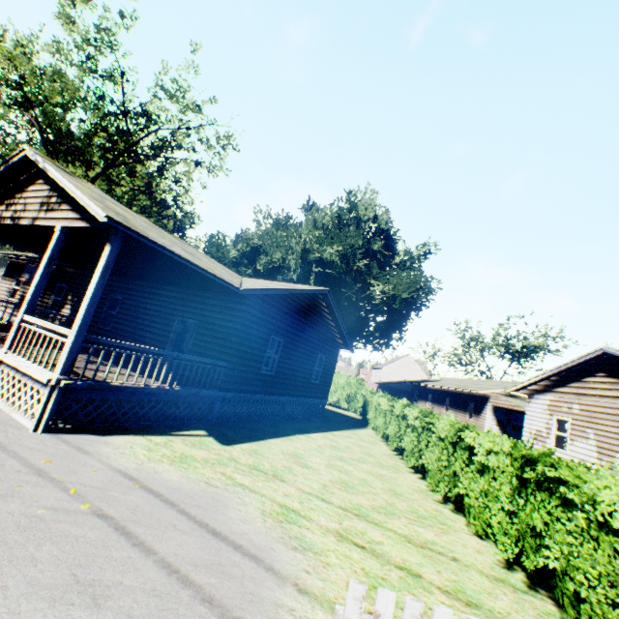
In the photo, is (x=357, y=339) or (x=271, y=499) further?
(x=357, y=339)

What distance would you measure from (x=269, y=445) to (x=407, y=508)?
4320 mm

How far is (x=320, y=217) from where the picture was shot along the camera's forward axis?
1682 inches

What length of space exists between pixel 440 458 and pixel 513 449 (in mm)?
3453

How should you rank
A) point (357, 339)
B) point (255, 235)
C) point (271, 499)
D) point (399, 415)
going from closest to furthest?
1. point (271, 499)
2. point (399, 415)
3. point (255, 235)
4. point (357, 339)

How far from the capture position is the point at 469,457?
7.93 m

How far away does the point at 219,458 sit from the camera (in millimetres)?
7449

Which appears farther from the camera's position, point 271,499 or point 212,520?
point 271,499

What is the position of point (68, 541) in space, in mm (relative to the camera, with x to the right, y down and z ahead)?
(-2793, 2681, 3582)

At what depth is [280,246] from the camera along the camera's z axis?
4091 centimetres

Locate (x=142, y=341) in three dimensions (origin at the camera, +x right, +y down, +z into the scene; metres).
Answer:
(-6.99, 1.36, 12.96)

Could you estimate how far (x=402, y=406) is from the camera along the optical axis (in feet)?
46.3

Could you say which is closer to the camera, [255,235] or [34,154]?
[34,154]

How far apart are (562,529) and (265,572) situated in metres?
4.69

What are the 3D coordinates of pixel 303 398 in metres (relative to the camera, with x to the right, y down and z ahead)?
(-0.33, 4.67, 16.14)

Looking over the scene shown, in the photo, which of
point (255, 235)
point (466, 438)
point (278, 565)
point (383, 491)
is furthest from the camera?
point (255, 235)

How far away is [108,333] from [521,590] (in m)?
15.9

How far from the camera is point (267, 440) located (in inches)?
405

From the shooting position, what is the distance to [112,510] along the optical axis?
4375 mm

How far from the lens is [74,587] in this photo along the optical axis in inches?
119

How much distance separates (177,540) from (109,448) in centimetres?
329

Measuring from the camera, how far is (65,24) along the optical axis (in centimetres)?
1922

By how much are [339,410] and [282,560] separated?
73.1 feet
